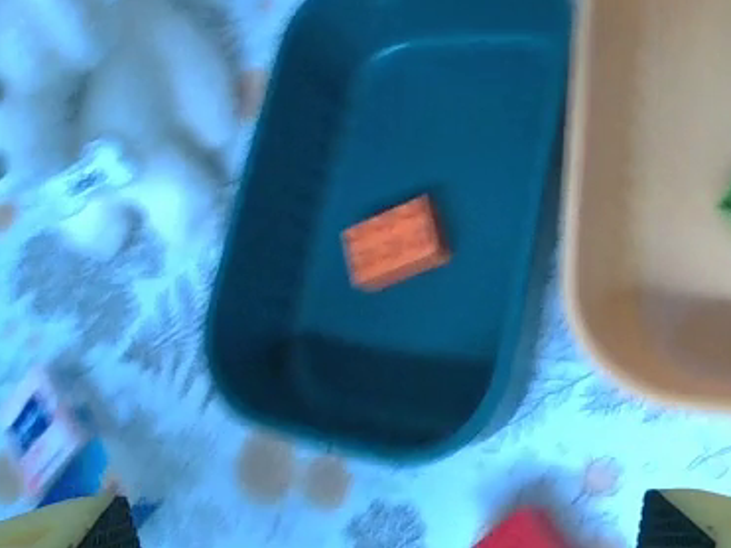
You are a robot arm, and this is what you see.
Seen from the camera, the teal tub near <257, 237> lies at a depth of 40.8 centimetres.
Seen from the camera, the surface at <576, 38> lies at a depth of 32.7 centimetres.
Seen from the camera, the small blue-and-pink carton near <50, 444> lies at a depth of 47.9 centimetres.
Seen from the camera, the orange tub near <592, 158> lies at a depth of 32.2 centimetres.
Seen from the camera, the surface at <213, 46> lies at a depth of 49.8 centimetres.
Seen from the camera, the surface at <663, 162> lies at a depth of 35.4 centimetres.
